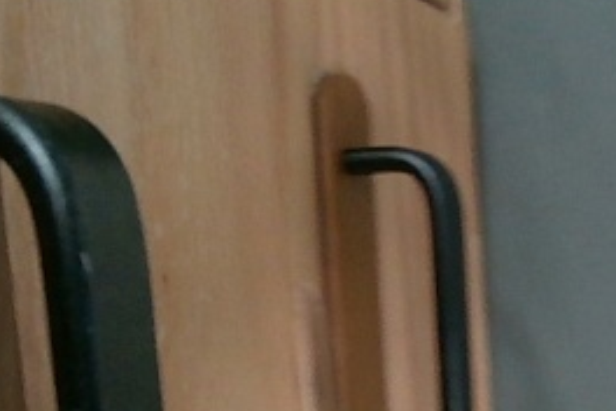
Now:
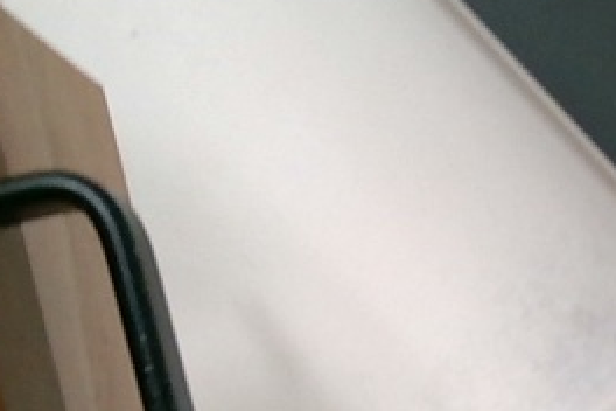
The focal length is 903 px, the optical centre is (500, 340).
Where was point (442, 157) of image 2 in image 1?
out of view
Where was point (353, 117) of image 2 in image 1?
out of view
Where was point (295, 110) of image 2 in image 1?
out of view
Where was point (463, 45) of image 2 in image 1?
out of view
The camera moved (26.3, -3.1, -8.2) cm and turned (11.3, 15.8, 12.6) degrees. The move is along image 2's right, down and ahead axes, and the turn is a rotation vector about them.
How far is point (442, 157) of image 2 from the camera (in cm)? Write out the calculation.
Match in image 1: out of view, so can't triangulate
Depth ≈ 45.5 cm
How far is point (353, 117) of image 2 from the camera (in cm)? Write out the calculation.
Match in image 1: out of view, so can't triangulate
Depth ≈ 45.6 cm
